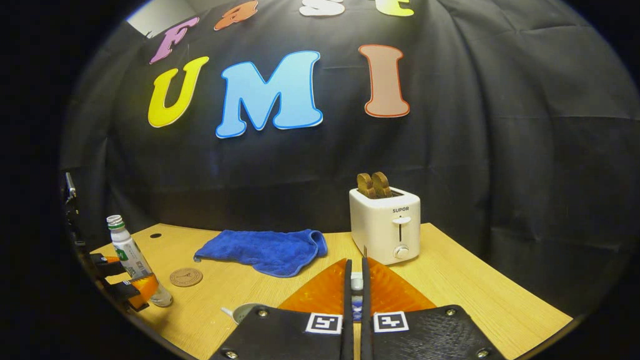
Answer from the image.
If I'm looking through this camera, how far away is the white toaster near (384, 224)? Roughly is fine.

371 millimetres.

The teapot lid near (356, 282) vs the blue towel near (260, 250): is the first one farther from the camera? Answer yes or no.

No.

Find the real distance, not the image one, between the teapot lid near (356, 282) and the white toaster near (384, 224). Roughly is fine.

290 millimetres.

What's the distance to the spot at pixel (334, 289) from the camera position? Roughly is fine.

97 millimetres.

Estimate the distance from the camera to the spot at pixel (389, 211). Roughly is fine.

365 millimetres.

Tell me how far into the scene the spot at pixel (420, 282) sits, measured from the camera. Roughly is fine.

300 millimetres.

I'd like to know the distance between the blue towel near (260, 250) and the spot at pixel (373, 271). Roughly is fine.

434 millimetres.

